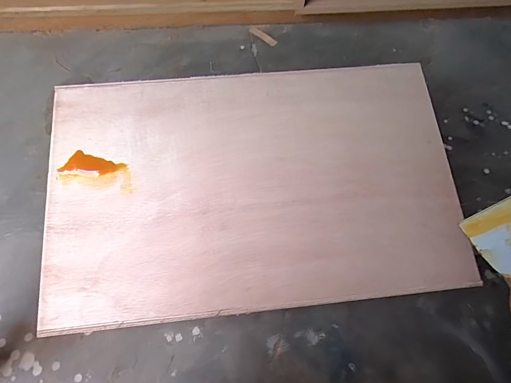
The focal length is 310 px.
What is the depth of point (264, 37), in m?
0.87
